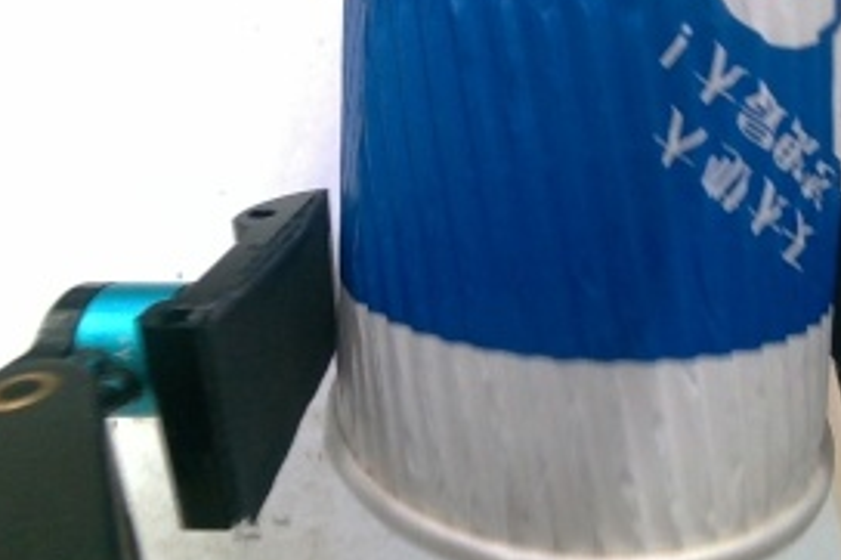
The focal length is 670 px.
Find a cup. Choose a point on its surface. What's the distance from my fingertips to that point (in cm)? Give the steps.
Where the fingertips would meet: pixel (577, 269), depth ≈ 11.4 cm
Cup: pixel (592, 165), depth ≈ 7.0 cm
Ahead = object depth − fingertip depth = 7.0 − 11.4 = -4.4 cm
Right of the fingertips ≈ -0.2 cm
Down from the fingertips ≈ -1.4 cm
Straight-line distance = √(ahead² + right² + down²) = √((-4.4)² + (-0.2)² + (-1.4)²) = 4.6 cm
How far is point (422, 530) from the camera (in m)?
0.079
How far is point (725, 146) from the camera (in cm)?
7.0
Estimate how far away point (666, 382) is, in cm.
7.4
